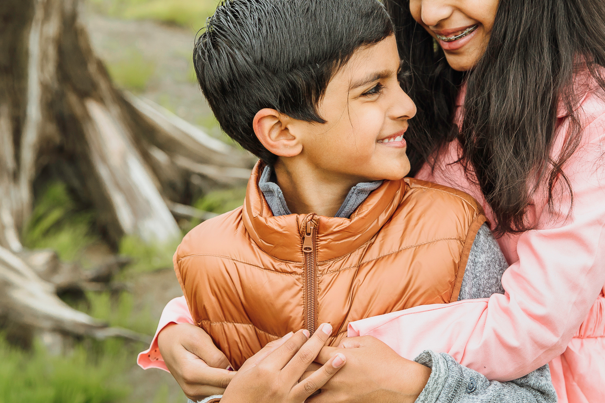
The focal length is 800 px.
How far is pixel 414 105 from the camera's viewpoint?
1.56 metres

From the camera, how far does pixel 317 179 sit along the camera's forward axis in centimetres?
159

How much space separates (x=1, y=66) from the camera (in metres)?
3.19

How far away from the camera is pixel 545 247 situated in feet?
4.55

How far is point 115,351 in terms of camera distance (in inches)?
116

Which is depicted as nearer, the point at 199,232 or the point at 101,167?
the point at 199,232

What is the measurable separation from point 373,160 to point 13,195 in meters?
2.31

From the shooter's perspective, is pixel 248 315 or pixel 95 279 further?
pixel 95 279

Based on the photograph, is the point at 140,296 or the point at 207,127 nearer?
the point at 140,296

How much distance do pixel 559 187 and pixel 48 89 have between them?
8.55 ft

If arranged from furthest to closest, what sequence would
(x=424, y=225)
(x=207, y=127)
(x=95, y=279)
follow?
(x=207, y=127) > (x=95, y=279) > (x=424, y=225)

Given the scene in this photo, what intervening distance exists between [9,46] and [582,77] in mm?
2372

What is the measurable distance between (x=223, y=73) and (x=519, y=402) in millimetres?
811

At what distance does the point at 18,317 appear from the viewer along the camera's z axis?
3.01 meters

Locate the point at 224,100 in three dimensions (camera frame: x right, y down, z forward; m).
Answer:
(-0.15, -0.20, 1.56)

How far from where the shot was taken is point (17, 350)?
2.95 metres

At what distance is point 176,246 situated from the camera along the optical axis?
3.66 meters

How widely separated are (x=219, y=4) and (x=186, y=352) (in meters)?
0.66

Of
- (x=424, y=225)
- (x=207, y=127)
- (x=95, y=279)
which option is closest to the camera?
(x=424, y=225)

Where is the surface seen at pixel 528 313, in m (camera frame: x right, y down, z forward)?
(0.39, 0.19, 1.36)

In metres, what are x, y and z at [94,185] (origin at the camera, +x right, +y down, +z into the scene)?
(-0.94, -0.08, 3.73)

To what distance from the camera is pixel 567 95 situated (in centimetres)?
151

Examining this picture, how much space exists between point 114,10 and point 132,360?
13.3ft
